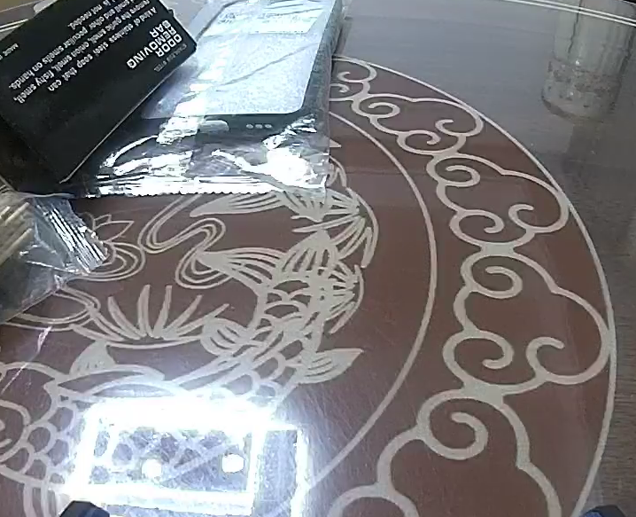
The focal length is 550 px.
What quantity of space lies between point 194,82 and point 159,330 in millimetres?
128

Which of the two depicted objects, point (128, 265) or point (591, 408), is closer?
point (591, 408)

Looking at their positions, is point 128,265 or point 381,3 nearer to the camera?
point 128,265

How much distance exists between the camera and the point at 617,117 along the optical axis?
0.23 m

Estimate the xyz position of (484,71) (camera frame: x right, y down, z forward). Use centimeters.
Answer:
(8.1, -9.5, 25.2)

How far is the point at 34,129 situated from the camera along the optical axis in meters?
0.17

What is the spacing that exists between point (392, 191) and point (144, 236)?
82 mm

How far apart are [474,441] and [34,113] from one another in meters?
0.17

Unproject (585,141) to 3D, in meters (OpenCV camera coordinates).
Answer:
(0.112, -0.053, 0.208)

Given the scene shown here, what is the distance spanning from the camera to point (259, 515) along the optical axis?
0.10 metres

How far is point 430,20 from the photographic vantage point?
30.4 centimetres

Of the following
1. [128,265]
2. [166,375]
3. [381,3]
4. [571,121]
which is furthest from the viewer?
[381,3]

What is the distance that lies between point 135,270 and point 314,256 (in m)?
0.05

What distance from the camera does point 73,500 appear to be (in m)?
0.11

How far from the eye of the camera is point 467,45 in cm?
27.7

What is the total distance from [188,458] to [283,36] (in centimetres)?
21.0

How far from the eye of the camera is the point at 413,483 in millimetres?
109

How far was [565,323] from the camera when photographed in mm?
140

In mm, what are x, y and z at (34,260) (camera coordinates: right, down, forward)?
(-92, -2, 160)

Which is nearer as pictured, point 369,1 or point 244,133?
point 244,133

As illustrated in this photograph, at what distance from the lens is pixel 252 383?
0.13 m

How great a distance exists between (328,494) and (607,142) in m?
0.19

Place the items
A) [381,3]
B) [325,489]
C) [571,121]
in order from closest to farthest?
[325,489], [571,121], [381,3]
